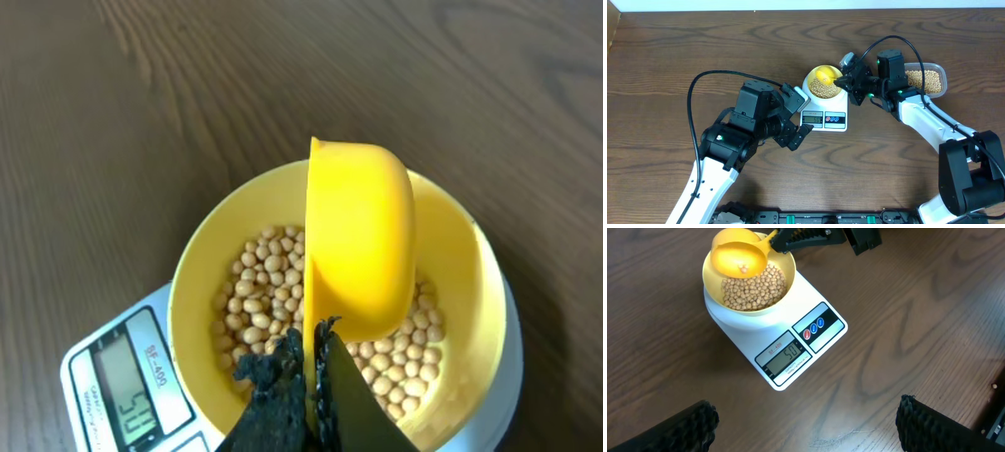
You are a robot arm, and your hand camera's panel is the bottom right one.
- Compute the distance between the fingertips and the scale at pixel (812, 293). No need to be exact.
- 26 centimetres
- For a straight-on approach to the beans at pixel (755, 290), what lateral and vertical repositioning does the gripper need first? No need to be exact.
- left 7 centimetres, up 1 centimetre
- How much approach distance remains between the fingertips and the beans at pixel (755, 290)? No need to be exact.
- 22 centimetres
